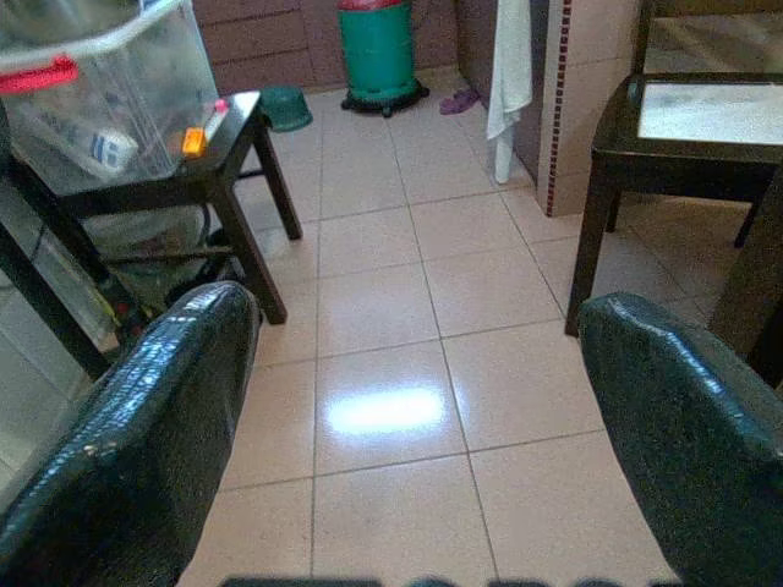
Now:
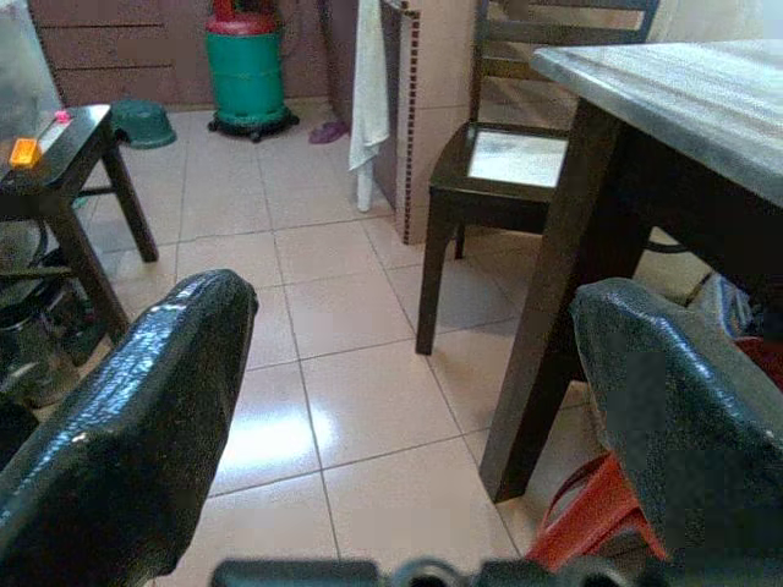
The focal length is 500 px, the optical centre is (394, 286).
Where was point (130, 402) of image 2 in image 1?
on the gripper
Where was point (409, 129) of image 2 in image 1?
[557, 89]
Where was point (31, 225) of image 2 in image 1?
[198, 208]
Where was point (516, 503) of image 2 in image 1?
hidden
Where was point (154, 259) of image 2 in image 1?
[298, 237]
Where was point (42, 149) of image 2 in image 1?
[207, 138]
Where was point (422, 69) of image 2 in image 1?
[576, 19]
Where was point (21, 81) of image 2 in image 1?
[188, 75]
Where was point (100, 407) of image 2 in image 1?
on the gripper
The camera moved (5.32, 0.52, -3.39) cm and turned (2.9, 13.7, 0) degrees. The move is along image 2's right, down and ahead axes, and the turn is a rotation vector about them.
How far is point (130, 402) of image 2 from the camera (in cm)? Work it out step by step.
Match in image 1: it moves with the camera, so can't triangulate
Depth ≈ 6.0 cm
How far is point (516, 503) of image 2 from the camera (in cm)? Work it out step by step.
Match in image 1: hidden, so can't triangulate
Depth ≈ 87.6 cm
